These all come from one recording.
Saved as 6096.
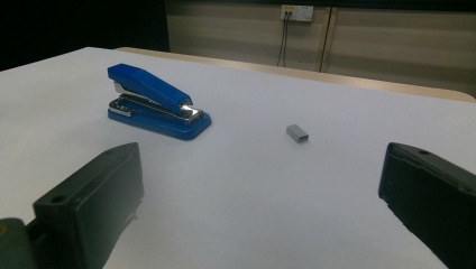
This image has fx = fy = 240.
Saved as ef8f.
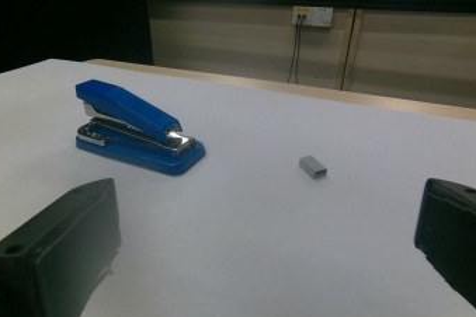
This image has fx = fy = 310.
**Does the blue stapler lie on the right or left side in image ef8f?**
left

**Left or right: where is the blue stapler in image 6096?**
left

